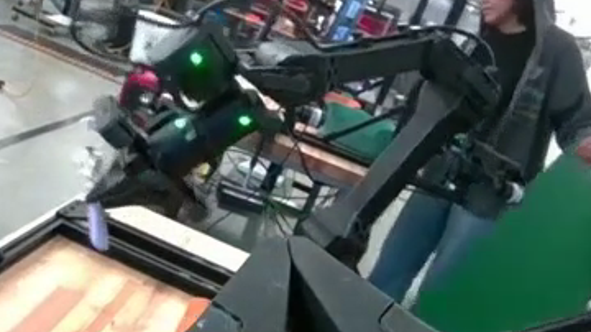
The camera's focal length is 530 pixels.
Prompt: distance the spot at 32,130 and the spot at 54,265
a) 6.04 m
b) 2.94 m
c) 12.40 m
d) 25.47 m
Response: b

Prompt: camera to the spot at 17,115 distance pls
a) 3.36 m
b) 15.20 m
c) 7.15 m
Response: a

Prompt: dist the spot at 43,23 to the spot at 145,281?
a) 2.46 m
b) 7.46 m
c) 5.15 m
d) 3.56 m
Response: c

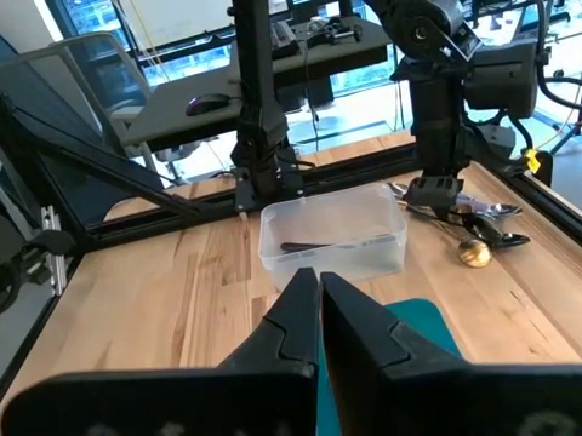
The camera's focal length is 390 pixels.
Prompt: distance the spot at 580,126 and the spot at 520,46
a) 1.33 m
b) 0.74 m
c) 2.36 m
Response: c

Prompt: camera to the spot at 237,30 distance pls
a) 2.14 m
b) 0.53 m
c) 1.07 m
d) 0.27 m
Response: b

Prompt: dist the spot at 194,293 to the spot at 237,30?
a) 0.20 m
b) 0.37 m
Response: b

